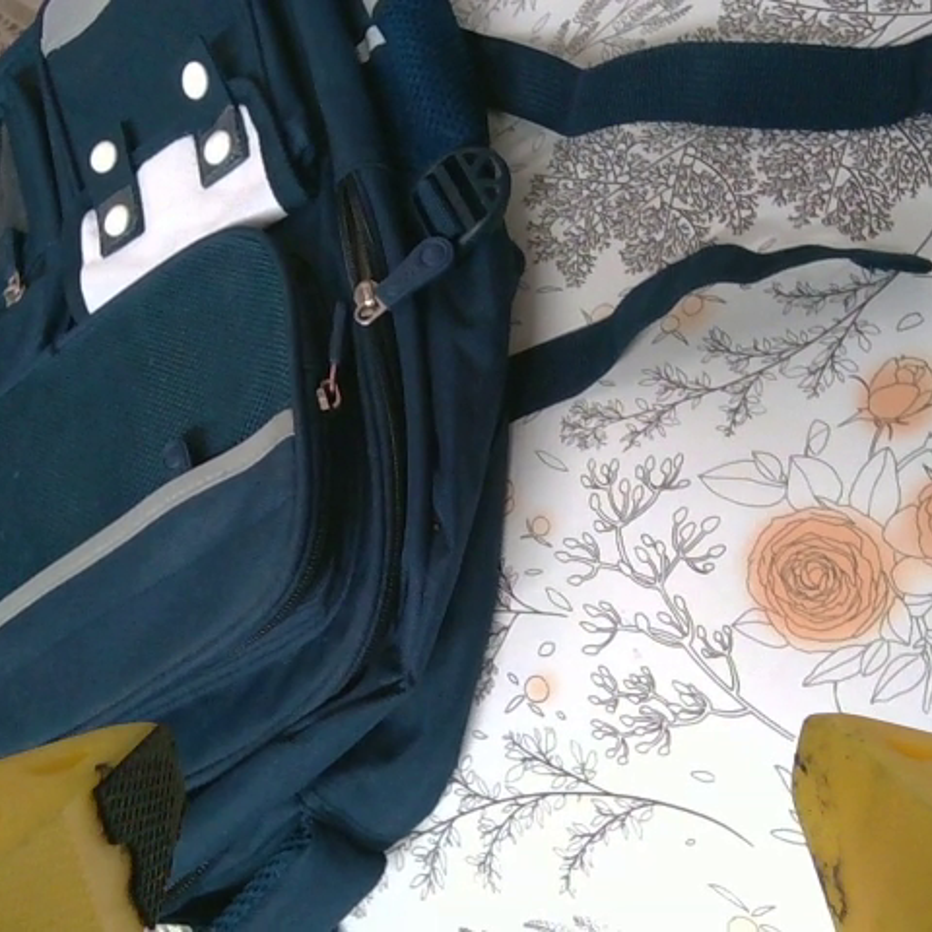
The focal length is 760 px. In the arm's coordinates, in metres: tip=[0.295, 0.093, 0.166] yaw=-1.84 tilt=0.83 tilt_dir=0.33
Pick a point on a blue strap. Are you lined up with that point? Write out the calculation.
Blue strap: at (762, 86)
Spot straight below the gripper: (757, 678)
Offset right in the picture ≈ 0.022 m
Offset up in the picture ≈ 0.182 m
Picture right, in the arm's axes = (cos(yaw), sin(yaw)) = (cos(-1.84), sin(-1.84)) = (-0.266, -0.964)
Picture up, in the arm's axes = (-sin(yaw), cos(yaw)) = (0.964, -0.266)
Move = offset right * picture right + offset up * picture up = 0.022 * (-0.266, -0.964) + 0.182 * (0.964, -0.266) = (0.170, -0.070) m
New position = tip + move = (0.295, 0.093) + (0.170, -0.070) = (0.465, 0.023) m
Distance to move = sqrt(0.170^2 + (-0.070)^2) = 0.184 m
Lined up (within 0.02 m)? 0.184 >= 0.02, so no
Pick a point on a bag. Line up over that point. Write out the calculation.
Bag: at (212, 389)
Spot straight below the gripper: (757, 678)
Offset right in the picture ≈ -0.161 m
Offset up in the picture ≈ 0.101 m
Picture right, in the arm's axes = (cos(yaw), sin(yaw)) = (cos(-1.84), sin(-1.84)) = (-0.266, -0.964)
Picture up, in the arm's axes = (-sin(yaw), cos(yaw)) = (0.964, -0.266)
Move = offset right * picture right + offset up * picture up = -0.161 * (-0.266, -0.964) + 0.101 * (0.964, -0.266) = (0.140, 0.128) m
New position = tip + move = (0.295, 0.093) + (0.140, 0.128) = (0.435, 0.221) m
Distance to move = sqrt(0.140^2 + 0.128^2) = 0.190 m
Lined up already (within 0.02 m)? 0.190 >= 0.02, so no
